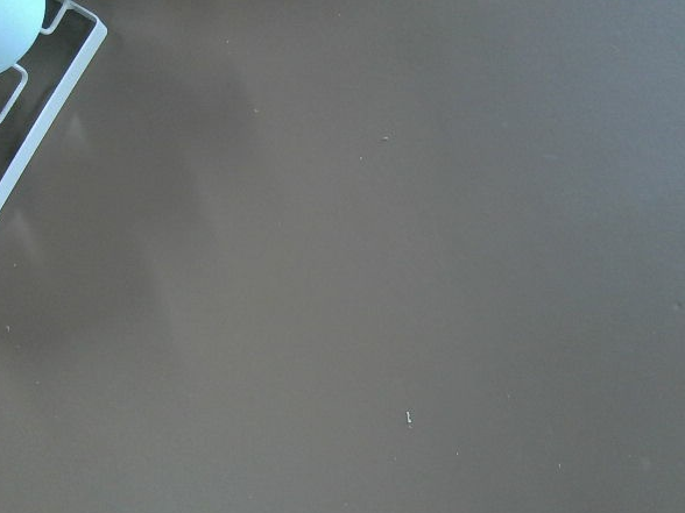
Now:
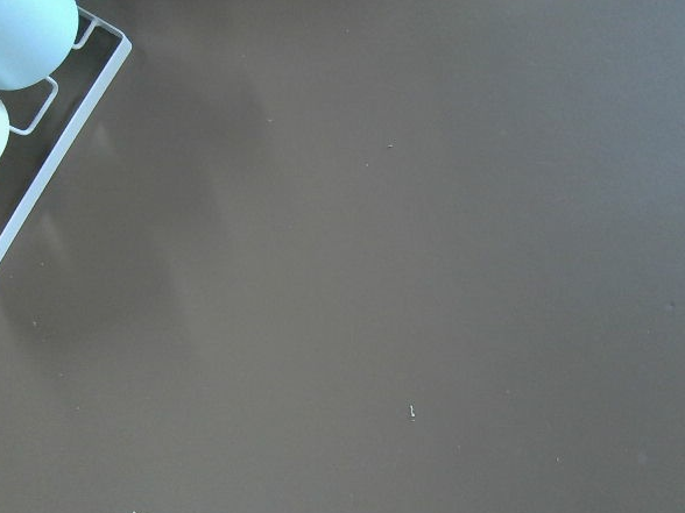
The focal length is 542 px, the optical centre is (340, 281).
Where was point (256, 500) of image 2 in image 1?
[246, 511]
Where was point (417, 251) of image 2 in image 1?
[413, 250]
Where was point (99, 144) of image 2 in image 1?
[74, 137]
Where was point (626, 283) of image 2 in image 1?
[631, 282]
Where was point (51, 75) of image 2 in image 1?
[19, 62]
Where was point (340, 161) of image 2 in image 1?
[332, 154]
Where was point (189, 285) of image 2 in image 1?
[172, 287]
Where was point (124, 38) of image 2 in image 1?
[98, 22]
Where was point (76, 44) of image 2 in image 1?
[45, 29]
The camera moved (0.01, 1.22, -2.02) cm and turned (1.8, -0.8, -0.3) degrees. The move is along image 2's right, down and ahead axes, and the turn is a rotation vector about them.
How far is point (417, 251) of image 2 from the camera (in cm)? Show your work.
In image 1: (413, 250)
Lens distortion: small
With the camera's turn undone = (413, 250) rotated by (-1.8, 0.8, 0.3) degrees = (421, 267)
Parallax in y = 267 - 251 = 16 px
Pixels from centre = 267 - 281 = -14 px
Depth = (focal length × move down - pixels from centre × move ahead) / parallax = (542 × 1.22 - (-14) × (-2.02)) / 16 = (661.24 - 28.28) / 16 = 632.96 / 16 = 39.6 cm
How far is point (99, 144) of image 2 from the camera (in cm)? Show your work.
In image 1: (74, 137)
Lens distortion: small
With the camera's turn undone = (74, 137) rotated by (-1.8, 0.8, 0.3) degrees = (86, 155)
Parallax in x = 86 - 99 = -13 px
Pixels from centre = 86 - 340 = -254 px
Depth = (focal length × move right - pixels from centre × move ahead) / parallax = (542 × 0.01 - (-254) × (-2.02)) / (-13) = (5.42 - 513.08) / (-13) = -507.66 / (-13) = 39.1 cm
